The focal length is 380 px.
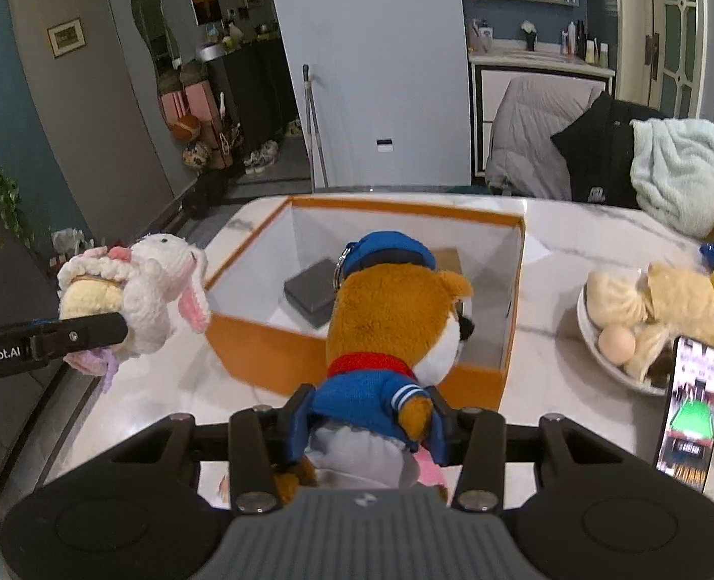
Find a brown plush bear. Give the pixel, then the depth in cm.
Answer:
[395,311], 13.6 cm

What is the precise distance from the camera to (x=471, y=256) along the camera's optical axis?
438 millimetres

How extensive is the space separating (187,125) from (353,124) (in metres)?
1.25

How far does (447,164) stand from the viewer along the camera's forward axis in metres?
1.94

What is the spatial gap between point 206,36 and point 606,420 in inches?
121.08

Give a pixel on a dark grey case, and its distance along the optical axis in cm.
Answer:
(312, 291), 46.0 cm

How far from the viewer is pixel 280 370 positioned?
35.0cm

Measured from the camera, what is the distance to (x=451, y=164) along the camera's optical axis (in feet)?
6.33

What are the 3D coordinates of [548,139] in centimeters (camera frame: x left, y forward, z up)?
(-48.9, 84.3, 40.0)

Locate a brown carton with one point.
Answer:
(448, 263)

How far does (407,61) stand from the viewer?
1580 millimetres

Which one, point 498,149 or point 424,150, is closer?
point 498,149

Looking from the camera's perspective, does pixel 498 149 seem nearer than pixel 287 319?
No

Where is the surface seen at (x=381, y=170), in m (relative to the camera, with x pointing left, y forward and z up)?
(-0.131, 2.023, 0.663)

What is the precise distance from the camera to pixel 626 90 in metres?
1.45

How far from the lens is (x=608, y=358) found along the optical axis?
1.049ft

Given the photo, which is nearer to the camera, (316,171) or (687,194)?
(687,194)

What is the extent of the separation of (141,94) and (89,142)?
0.53m

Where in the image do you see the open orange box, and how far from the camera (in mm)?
[477,387], 251 mm

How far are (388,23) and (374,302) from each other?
1.83m

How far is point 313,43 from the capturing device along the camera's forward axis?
156.8cm

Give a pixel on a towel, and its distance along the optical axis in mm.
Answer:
(688,170), 472 mm

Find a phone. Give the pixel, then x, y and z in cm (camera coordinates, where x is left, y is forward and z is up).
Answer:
(690, 412), at (-30.9, 23.6, -10.9)
